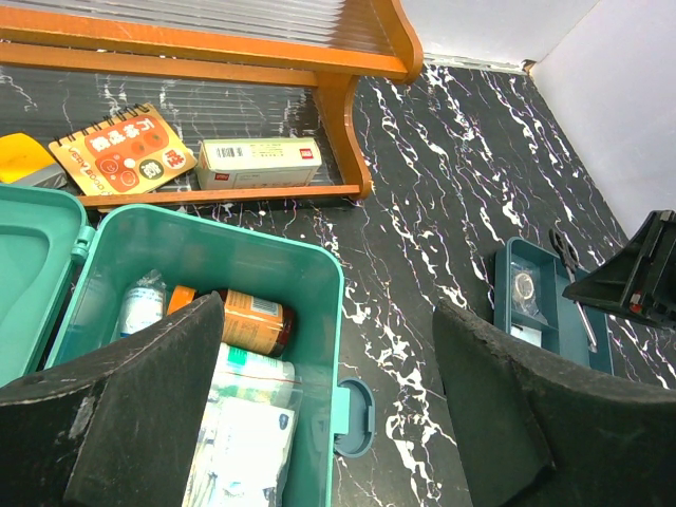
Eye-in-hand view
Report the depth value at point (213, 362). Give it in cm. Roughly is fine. about 14 cm
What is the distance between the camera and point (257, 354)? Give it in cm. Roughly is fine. about 33 cm
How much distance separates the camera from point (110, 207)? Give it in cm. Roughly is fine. about 36 cm
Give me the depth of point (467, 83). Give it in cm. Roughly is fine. about 69 cm
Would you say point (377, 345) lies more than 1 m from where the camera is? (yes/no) no
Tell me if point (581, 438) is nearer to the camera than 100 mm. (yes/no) yes
